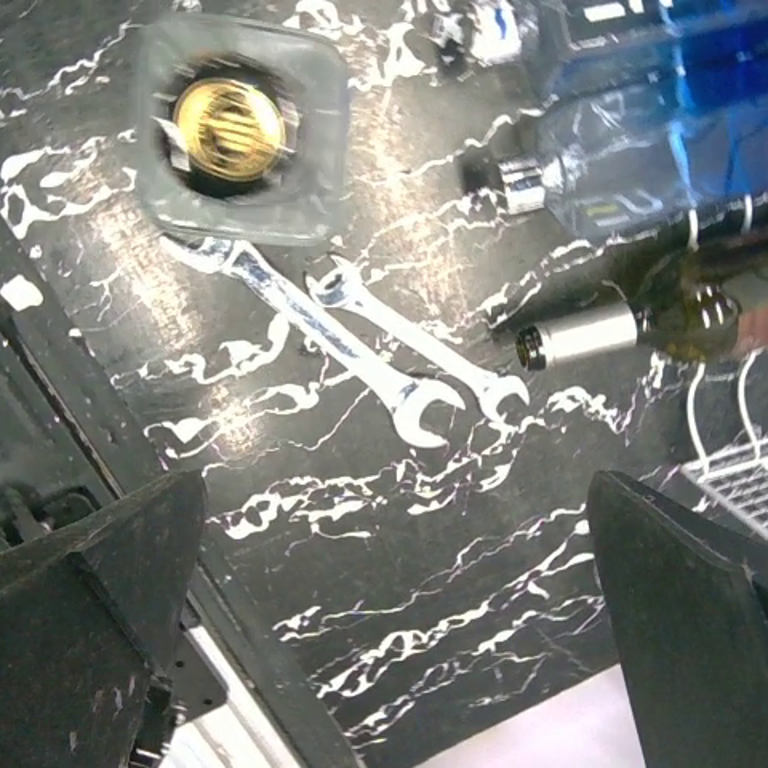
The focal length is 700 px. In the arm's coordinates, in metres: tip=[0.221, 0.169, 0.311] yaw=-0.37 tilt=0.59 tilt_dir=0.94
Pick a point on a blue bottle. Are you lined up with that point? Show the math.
Blue bottle: pixel (589, 44)
Spot straight below the gripper: (311, 279)
Gap right in the image ~ 0.136 m
Gap up in the image ~ 0.123 m
Image right, in the arm's axes = (cos(yaw), sin(yaw)) = (cos(-0.37), sin(-0.37)) = (0.932, -0.362)
Image up, in the arm's axes = (-sin(yaw), cos(yaw)) = (0.362, 0.932)
Move = gap right * image right + gap up * image up = 0.136 * (0.932, -0.362) + 0.123 * (0.362, 0.932) = (0.171, 0.065) m
Goal = tip + move = (0.221, 0.169) + (0.171, 0.065) = (0.392, 0.234) m
Length of the move = sqrt(0.171**2 + 0.065**2) = 0.183 m
Lined up (within 0.02 m)? 0.183 >= 0.02, so no
